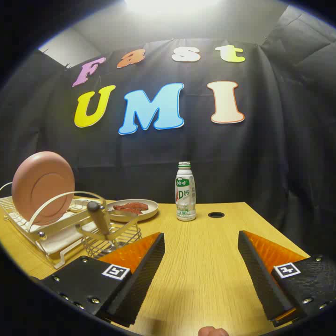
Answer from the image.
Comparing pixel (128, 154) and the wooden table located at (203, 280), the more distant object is pixel (128, 154).
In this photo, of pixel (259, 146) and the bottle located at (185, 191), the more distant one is pixel (259, 146).
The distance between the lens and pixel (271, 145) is five hundred eighty-four millimetres.
